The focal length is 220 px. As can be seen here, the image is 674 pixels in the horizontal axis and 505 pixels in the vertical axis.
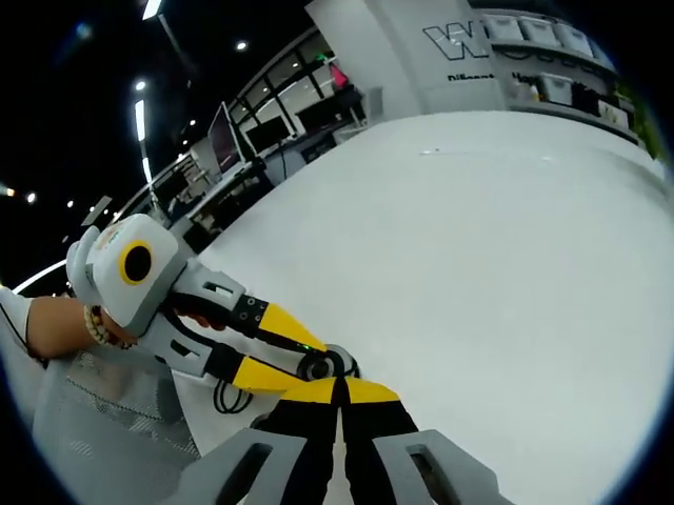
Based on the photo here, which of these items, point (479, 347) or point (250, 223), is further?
point (250, 223)

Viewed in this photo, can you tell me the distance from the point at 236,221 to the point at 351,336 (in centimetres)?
53.5

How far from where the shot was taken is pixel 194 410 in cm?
16.0

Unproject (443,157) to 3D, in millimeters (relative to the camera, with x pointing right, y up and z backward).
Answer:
(195, 206, -348)

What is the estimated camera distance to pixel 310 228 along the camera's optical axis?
33.1 cm

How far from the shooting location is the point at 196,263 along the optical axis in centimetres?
14.9

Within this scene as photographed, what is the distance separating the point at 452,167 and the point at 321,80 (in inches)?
144.30

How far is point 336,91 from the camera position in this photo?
6.101 feet

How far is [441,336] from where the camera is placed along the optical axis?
13.5 cm

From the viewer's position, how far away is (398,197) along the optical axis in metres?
0.295

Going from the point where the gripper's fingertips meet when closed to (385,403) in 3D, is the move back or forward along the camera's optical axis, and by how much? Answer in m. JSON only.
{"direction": "back", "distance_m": 0.050}

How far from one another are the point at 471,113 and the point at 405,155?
566 mm

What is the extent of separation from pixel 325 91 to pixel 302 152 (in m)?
1.901

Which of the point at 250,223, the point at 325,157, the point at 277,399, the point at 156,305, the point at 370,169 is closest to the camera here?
the point at 156,305

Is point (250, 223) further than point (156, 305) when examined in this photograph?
Yes

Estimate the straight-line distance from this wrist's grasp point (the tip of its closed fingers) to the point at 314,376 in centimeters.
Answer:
2.2

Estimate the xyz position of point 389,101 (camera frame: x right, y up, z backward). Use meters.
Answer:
(0.465, 1.564, -1.638)

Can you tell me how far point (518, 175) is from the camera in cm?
22.2

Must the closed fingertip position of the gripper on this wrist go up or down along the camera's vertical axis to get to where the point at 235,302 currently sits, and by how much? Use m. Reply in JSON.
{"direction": "up", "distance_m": 0.038}

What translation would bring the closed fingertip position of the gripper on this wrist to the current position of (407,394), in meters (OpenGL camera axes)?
(0.037, -0.016, 0.008)

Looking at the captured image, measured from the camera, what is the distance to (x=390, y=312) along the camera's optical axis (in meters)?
0.168

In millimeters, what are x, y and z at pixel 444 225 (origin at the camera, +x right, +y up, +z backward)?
(111, 44, -214)

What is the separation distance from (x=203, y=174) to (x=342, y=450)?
14.845 feet

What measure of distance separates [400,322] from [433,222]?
126 mm

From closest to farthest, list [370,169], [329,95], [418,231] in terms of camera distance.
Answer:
[418,231]
[370,169]
[329,95]

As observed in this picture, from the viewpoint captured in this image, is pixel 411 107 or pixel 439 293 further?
pixel 411 107

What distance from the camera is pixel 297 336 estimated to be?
0.135 meters
